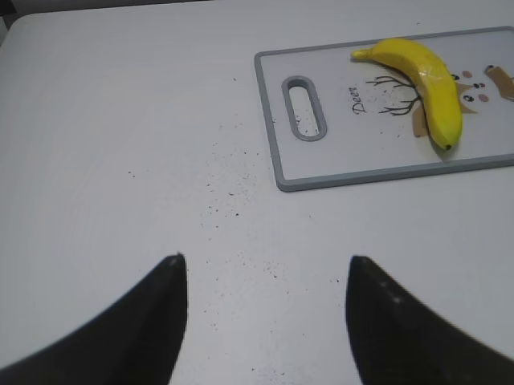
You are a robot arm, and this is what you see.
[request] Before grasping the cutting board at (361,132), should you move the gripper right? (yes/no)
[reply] Yes.
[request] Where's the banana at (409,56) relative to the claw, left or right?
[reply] right
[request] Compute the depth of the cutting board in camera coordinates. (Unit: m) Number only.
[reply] 0.438
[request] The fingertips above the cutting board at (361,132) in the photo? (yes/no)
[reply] No.
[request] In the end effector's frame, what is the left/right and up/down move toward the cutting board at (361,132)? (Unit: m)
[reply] 0.109 right and 0.031 down
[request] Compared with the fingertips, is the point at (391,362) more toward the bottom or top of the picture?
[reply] Bottom.
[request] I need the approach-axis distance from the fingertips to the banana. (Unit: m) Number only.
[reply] 0.389
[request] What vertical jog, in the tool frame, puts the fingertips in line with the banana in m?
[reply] 0.046 up
